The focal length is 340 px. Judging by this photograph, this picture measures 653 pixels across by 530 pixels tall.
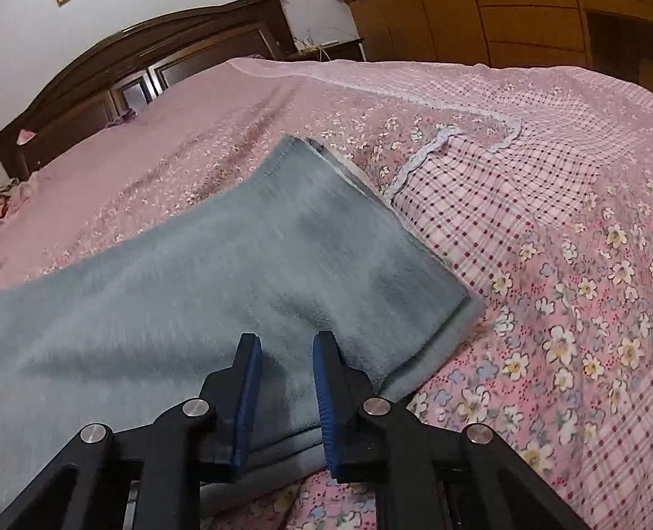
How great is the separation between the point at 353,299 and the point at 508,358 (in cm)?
6.1

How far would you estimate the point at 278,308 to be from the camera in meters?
0.13

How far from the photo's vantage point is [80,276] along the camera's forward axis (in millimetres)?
177

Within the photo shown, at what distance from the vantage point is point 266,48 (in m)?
1.82

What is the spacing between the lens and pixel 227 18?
1633 millimetres

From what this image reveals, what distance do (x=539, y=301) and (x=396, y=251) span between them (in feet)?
0.20

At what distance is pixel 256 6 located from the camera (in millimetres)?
1675

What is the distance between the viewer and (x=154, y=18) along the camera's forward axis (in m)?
1.43

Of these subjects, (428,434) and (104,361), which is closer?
(428,434)

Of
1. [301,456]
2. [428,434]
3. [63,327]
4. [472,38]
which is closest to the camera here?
[428,434]

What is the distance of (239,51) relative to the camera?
1.76m

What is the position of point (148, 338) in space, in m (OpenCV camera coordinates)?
(-0.077, 0.033, 0.131)

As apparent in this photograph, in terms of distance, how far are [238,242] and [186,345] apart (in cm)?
6.0

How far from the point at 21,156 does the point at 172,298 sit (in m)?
2.31

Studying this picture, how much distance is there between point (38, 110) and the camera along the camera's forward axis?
133.1cm

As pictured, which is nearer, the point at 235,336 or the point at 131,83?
the point at 235,336

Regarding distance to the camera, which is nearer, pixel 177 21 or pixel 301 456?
pixel 301 456

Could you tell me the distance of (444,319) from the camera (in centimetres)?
11.5

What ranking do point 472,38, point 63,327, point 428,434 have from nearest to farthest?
point 428,434, point 63,327, point 472,38

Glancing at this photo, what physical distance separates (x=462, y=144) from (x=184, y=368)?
0.21 meters

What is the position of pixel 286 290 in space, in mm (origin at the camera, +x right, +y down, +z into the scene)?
(-16, 10, 136)

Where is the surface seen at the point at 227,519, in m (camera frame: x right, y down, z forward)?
(-0.029, 0.083, 0.083)

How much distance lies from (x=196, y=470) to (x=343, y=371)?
4.7 cm
